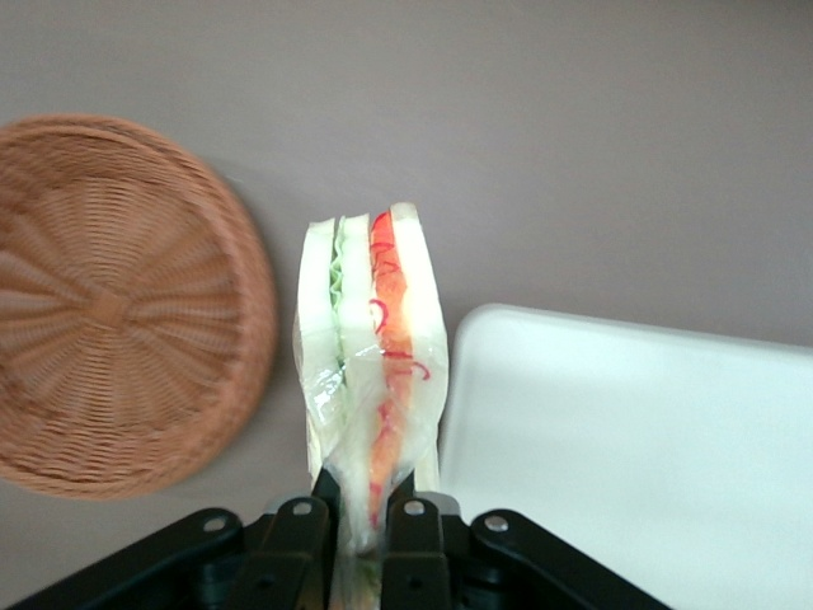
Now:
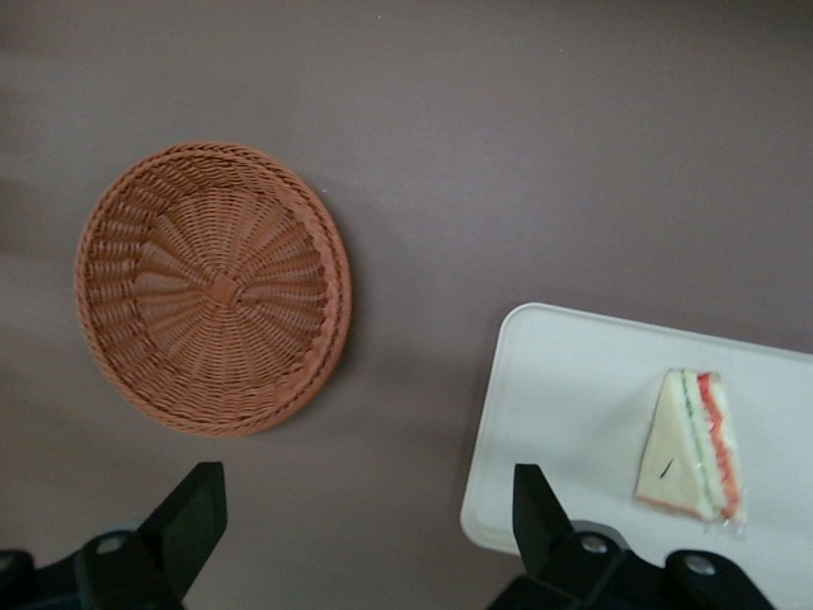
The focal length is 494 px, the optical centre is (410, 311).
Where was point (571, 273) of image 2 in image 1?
[536, 270]
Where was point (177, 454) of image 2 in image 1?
[57, 522]
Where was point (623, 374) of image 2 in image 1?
[600, 383]
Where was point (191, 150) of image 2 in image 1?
[51, 126]
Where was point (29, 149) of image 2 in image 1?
out of view
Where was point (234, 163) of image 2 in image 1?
[112, 143]
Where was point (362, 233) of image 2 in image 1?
[287, 230]
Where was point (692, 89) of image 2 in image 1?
[661, 57]
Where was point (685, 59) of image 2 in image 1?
[651, 22]
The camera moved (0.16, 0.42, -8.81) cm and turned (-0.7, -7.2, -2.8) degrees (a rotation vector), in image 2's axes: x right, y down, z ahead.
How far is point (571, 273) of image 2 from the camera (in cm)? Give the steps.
Same point in image 1: (536, 270)
Lens distortion: small
Without the rotation = (536, 270) rotated by (0.7, 7.2, 2.8) degrees = (607, 270)
Disparity in x = 607 - 571 = 36 px
Pixels from centre = 607 - 410 = 197 px
Depth = (focal length × move right - pixels from centre × move ahead) / disparity = (494 × 0.16 - 197 × (-8.81)) / 36 = (79.04 - (-1735.57)) / 36 = 1814.61 / 36 = 50.4 cm
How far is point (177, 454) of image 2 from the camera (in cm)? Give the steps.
Same point in image 1: (57, 522)
Lens distortion: small
Without the rotation = (57, 522) rotated by (0.7, 7.2, 2.8) degrees = (136, 485)
Disparity in x = 136 - 177 = -41 px
Pixels from centre = 136 - 410 = -274 px
Depth = (focal length × move right - pixels from centre × move ahead) / disparity = (494 × 0.16 - (-274) × (-8.81)) / (-41) = (79.04 - 2413.94) / (-41) = -2334.9 / (-41) = 56.9 cm
